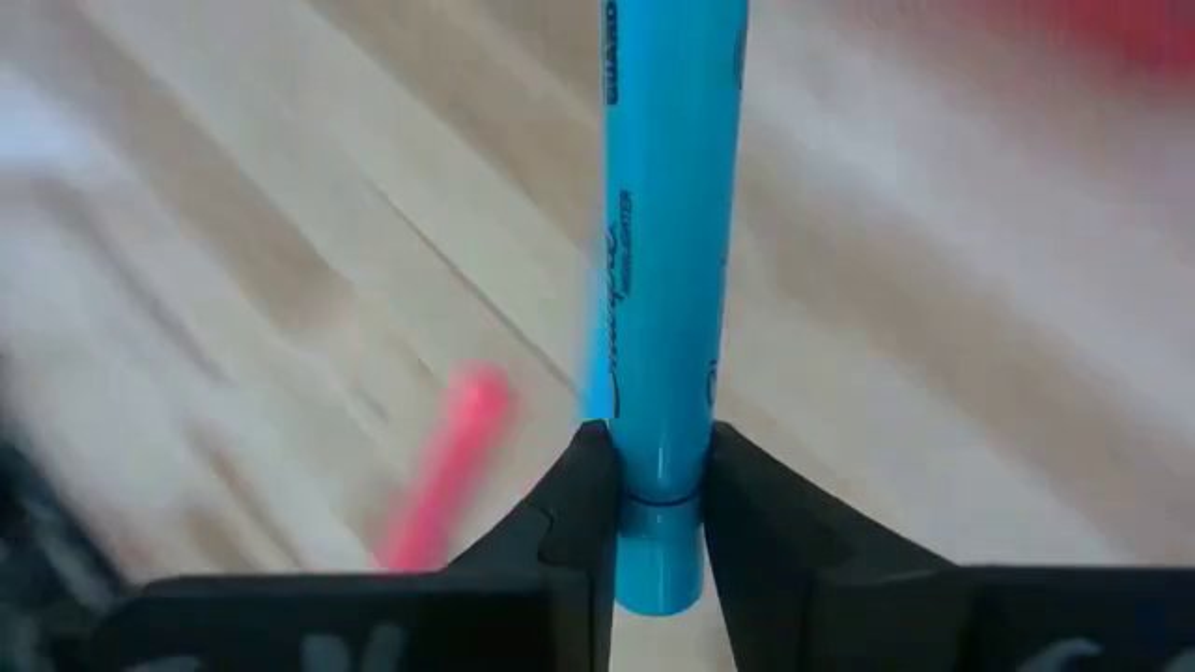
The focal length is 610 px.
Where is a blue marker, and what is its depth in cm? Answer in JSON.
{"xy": [674, 45], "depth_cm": 6.6}
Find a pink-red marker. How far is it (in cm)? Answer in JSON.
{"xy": [478, 400], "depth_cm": 25.9}
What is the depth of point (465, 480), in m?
0.264
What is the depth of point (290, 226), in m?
0.291
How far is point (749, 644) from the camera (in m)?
0.078
